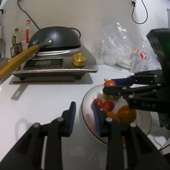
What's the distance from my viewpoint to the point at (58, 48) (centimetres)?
about 27.8 centimetres

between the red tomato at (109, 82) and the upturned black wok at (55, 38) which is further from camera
the upturned black wok

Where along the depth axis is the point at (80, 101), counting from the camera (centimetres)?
about 20.7 centimetres

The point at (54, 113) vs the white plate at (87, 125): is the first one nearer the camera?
nope

